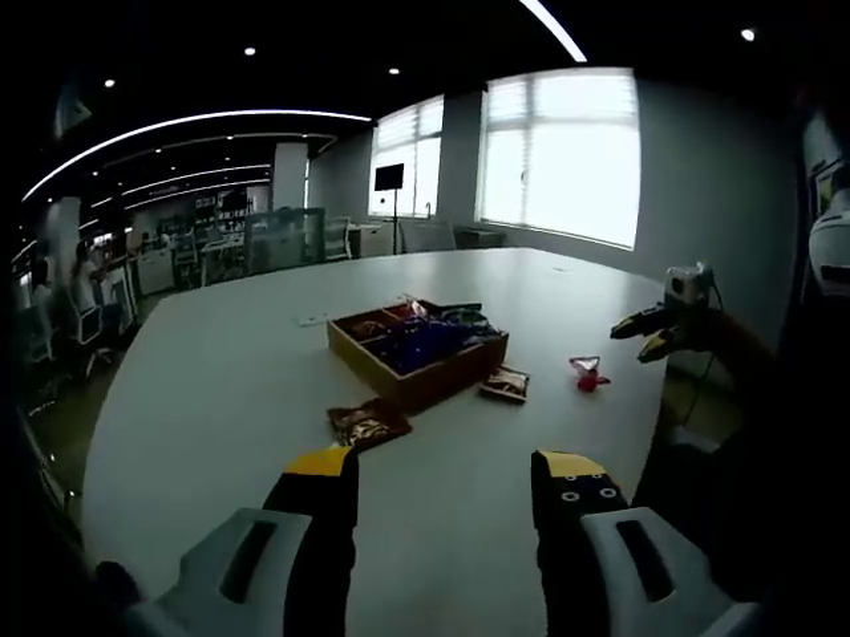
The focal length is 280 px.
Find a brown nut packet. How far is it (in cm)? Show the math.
Position in the image: (506, 384)
Edges: (487, 378), (526, 388)
Apparent span = sqrt((526 - 487)^2 + (388 - 378)^2) = 40 px
Physical span: about 5.4 cm
Distance from the camera = focal length * physical span / apparent span = 280 * 5.4 / 40 = 37.8 cm
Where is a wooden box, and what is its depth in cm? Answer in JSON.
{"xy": [417, 390], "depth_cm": 30.7}
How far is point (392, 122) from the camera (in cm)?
352.8
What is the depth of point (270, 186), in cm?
413.0
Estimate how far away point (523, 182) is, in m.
2.446
